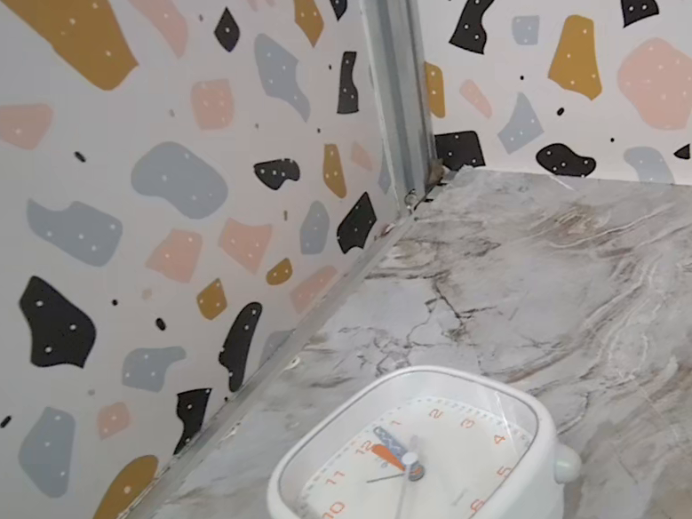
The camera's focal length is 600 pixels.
How far away from the viewer does the white rounded-square alarm clock @ (417,501) sit?
A: 11cm
B: 6cm
C: 20cm
C
How far is point (10,475) from me, looking through this camera?
A: 30cm
B: 105cm
C: 197cm
D: 56cm
A
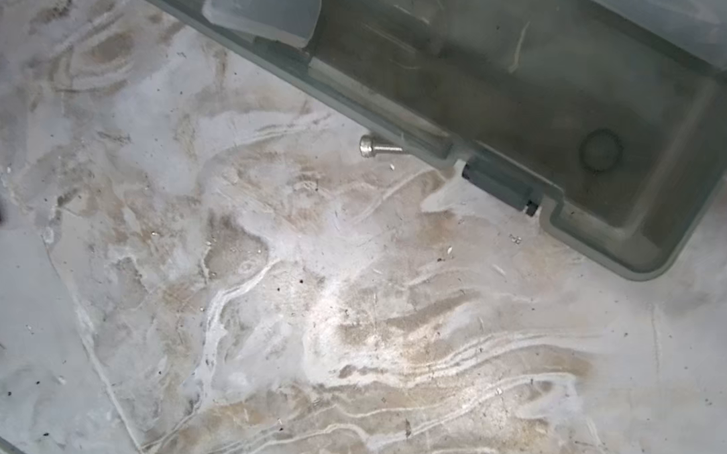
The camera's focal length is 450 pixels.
How far away from the viewer does point (367,119) sit?
A: 9cm
B: 14cm
B
How far is point (557,415) from me, looking through this camera?
A: 18cm
B: 29cm
C: 10cm
A
